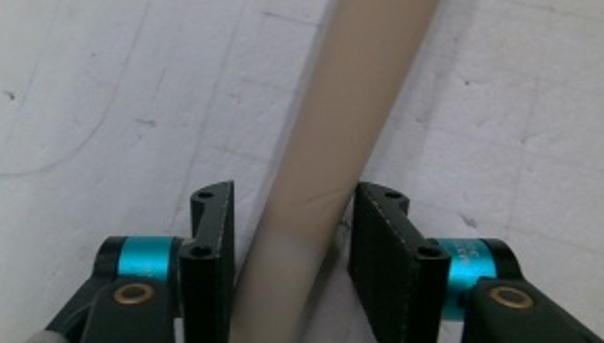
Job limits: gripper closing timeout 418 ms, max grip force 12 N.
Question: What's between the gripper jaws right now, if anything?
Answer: a long tan bar

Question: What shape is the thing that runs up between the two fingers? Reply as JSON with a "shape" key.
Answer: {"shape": "long and straight"}

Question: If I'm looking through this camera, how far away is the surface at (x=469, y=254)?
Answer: The depth of the surface at (x=469, y=254) is 7.6 cm.

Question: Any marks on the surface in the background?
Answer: Yes, the pale surface has faint lines and small dark scuffs.

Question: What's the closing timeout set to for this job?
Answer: The gripper closing timeout is 418 ms.

